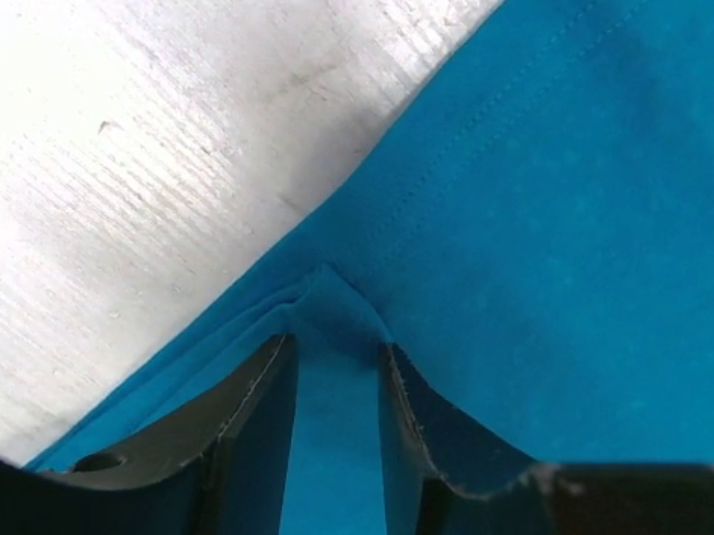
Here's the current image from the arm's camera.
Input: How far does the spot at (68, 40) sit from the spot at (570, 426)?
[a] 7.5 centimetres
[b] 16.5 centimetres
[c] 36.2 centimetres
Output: b
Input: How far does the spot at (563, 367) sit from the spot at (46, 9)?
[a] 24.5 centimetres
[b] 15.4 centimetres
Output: b
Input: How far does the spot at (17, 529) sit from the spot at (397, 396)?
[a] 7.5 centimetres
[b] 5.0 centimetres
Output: a
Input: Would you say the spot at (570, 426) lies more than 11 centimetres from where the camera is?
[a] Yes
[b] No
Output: a
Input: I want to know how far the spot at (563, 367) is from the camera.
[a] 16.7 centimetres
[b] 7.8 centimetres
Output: a
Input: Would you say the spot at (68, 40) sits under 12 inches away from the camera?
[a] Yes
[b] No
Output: a
